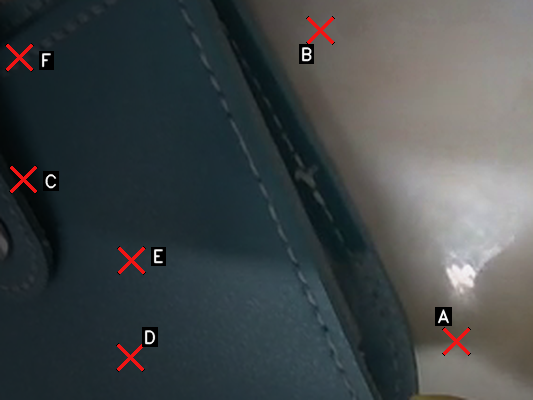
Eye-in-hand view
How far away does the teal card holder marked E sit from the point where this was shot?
11 centimetres.
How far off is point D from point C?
3 centimetres.
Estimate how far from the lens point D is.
11 centimetres.
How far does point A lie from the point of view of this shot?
11 centimetres.
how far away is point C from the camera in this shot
11 centimetres.
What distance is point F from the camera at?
10 centimetres.
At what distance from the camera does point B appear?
10 centimetres.
